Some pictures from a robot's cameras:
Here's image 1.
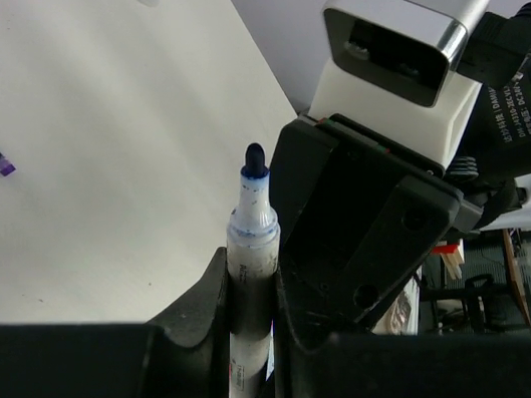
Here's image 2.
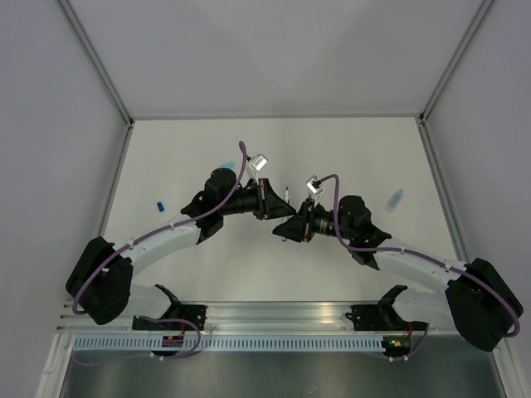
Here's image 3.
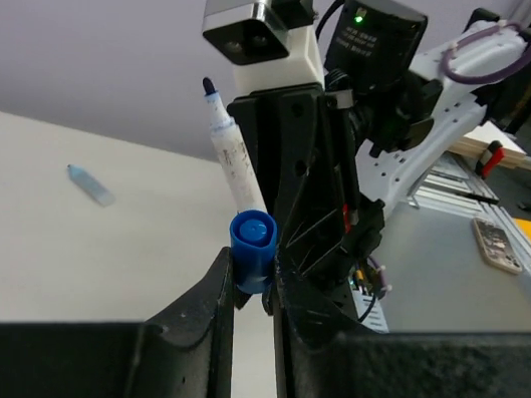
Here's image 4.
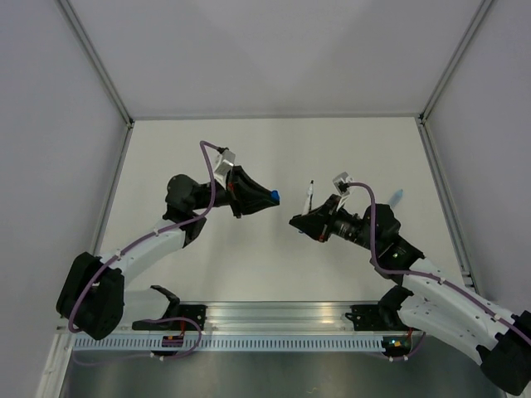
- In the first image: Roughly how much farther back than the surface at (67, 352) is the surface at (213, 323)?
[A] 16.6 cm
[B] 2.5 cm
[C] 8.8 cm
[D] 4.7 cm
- D
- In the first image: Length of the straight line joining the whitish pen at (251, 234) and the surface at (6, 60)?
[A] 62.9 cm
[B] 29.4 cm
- B
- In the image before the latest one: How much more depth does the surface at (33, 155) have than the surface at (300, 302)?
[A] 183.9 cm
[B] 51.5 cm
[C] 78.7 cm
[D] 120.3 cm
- B
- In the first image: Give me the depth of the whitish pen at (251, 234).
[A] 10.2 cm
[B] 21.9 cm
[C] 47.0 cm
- A
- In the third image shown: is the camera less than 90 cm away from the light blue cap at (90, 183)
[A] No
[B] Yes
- B
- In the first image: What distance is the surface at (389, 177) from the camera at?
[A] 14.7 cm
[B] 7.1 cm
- A
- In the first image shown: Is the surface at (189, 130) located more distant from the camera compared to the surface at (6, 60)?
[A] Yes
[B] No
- A
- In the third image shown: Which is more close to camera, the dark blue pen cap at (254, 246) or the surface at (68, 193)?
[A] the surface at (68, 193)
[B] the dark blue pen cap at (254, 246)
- B
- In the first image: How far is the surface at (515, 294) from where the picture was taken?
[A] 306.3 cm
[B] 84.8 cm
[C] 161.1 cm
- A
